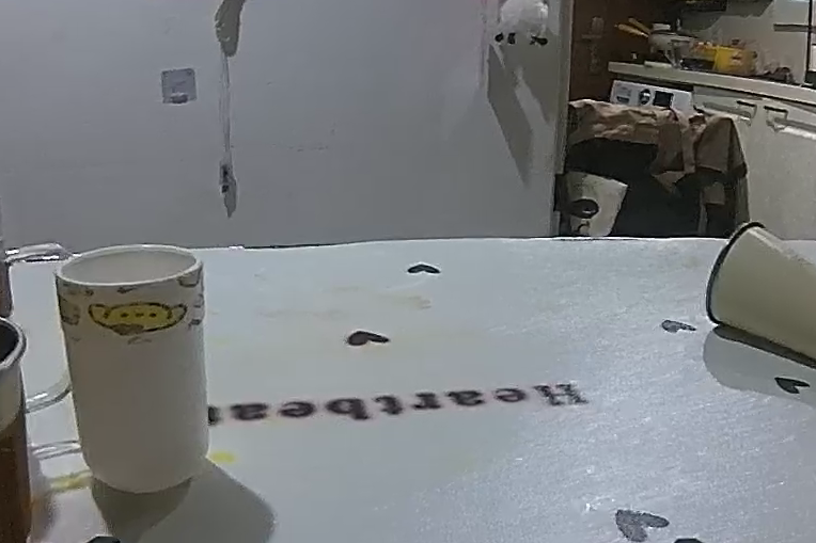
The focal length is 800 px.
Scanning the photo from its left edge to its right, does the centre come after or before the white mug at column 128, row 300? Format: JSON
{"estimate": "after"}
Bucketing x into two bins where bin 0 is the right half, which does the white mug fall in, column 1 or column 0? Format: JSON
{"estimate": "column 1"}
